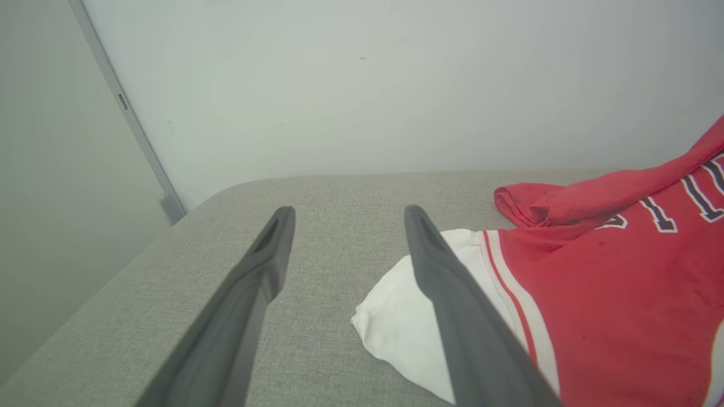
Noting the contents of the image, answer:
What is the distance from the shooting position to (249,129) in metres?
0.670

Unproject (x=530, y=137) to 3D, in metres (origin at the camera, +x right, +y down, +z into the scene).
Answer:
(0.345, -0.120, 0.557)

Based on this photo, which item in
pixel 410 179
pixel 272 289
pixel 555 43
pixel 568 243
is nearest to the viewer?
pixel 272 289

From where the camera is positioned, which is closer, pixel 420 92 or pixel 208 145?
pixel 420 92

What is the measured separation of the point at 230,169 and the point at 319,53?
0.397 metres

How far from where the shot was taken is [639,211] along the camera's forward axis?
219 mm

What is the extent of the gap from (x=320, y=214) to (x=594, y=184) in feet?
0.984

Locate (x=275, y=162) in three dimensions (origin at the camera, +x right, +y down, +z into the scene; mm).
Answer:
(-219, -85, 706)

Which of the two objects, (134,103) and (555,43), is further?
(134,103)

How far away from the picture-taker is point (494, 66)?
0.504 m

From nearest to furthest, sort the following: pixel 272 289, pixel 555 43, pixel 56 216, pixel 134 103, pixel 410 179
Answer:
pixel 272 289, pixel 410 179, pixel 555 43, pixel 56 216, pixel 134 103

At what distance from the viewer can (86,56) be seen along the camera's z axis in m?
0.577

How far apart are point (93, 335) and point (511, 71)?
2.272 ft

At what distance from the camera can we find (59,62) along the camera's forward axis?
1.730 feet

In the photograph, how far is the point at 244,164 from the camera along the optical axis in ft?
2.393

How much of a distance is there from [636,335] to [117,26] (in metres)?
0.948

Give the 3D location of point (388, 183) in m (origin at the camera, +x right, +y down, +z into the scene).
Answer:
(0.042, -0.018, 0.419)

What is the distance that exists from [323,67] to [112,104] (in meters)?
0.532

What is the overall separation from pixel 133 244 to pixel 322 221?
0.671 m

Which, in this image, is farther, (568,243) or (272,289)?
(568,243)

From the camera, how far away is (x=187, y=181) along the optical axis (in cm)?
80.4

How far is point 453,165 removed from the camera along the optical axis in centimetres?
61.9

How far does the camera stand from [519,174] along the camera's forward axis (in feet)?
1.284
